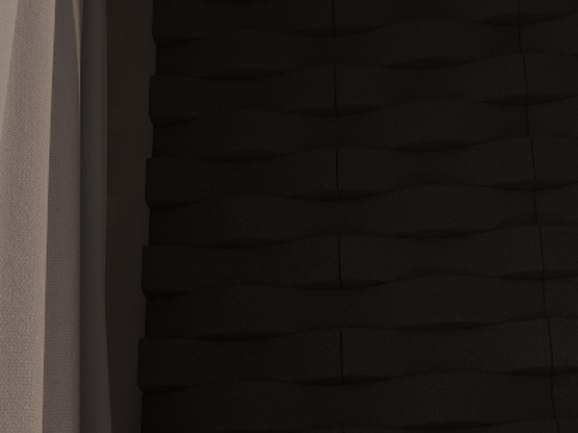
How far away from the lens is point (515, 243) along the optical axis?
2.43m

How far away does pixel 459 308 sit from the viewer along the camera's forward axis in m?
2.38

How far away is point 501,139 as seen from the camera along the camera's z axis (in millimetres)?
2536

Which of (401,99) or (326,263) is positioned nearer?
(326,263)

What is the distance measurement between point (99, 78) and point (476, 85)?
79 cm

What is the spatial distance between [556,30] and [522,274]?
0.58m

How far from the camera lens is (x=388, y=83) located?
2.64 m

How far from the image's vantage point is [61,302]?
1.73 metres

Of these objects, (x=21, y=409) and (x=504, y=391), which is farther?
(x=504, y=391)

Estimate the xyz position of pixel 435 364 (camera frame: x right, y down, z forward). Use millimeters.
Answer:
(283, 287, 2374)

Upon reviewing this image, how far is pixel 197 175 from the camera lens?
2.60 m

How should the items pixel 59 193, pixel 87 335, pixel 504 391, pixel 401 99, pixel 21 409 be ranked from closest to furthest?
1. pixel 21 409
2. pixel 59 193
3. pixel 87 335
4. pixel 504 391
5. pixel 401 99

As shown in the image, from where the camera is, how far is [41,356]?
1.63m

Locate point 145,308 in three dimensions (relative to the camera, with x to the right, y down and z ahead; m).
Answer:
(-0.29, 0.19, 2.55)

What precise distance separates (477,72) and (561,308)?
0.55 m

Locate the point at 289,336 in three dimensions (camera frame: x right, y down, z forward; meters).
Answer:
(0.00, 0.24, 2.42)

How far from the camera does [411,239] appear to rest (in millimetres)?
2487

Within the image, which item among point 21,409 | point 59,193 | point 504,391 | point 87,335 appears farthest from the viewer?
point 504,391

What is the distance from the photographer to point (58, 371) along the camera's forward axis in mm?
1688

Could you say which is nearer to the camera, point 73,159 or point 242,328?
point 73,159

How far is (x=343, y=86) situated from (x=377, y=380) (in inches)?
25.3

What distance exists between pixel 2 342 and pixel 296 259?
0.96m

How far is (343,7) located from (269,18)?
169 millimetres
